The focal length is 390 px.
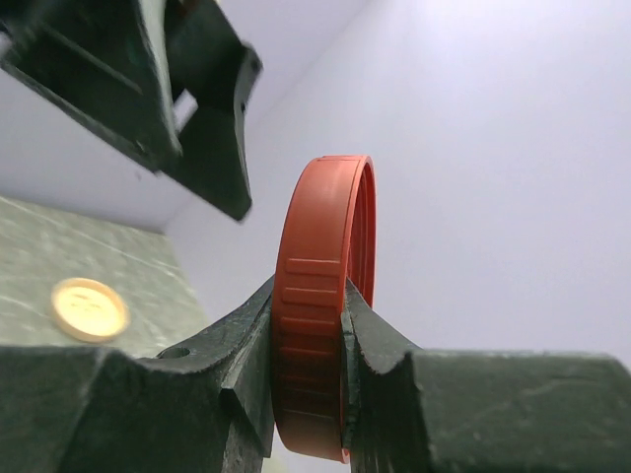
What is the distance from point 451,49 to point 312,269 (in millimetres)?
769

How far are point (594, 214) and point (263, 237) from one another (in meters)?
0.610

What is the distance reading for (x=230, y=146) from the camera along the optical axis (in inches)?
9.08

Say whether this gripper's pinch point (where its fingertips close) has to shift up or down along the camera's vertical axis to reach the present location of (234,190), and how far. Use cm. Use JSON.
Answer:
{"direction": "up", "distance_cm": 4.3}

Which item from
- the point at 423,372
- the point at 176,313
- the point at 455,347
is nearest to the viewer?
the point at 423,372

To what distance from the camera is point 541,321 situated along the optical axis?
1.916ft

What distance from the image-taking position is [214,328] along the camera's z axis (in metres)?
0.092

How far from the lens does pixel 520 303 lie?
0.603 metres

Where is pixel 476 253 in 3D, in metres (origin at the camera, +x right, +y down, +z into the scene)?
(0.257, 0.032, 0.645)

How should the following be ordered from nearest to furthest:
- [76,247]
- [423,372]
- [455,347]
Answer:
1. [423,372]
2. [455,347]
3. [76,247]

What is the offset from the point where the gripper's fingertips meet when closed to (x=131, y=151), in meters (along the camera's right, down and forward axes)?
(-0.070, -0.051, 0.003)

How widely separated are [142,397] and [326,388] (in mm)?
66

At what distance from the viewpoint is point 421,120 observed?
73.9 centimetres

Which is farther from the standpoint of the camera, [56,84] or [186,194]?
[186,194]

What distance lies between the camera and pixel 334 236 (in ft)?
0.355

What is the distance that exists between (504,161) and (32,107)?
0.789 meters

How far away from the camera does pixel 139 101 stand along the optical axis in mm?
157

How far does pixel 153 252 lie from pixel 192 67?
745 mm

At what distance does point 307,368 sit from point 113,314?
66.3 centimetres

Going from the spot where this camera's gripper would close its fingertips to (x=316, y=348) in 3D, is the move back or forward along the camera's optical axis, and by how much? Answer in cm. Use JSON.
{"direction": "back", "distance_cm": 4.7}

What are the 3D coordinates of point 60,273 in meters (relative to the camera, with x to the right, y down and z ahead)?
(-0.443, 0.066, 0.649)

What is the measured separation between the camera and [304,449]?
112mm

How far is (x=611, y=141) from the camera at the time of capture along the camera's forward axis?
1.913 ft

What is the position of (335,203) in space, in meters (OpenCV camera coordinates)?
(0.004, -0.009, 0.114)

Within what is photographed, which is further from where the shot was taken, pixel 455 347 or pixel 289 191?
pixel 289 191

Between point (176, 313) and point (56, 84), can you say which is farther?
point (176, 313)

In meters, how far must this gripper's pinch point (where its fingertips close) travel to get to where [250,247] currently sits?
0.738
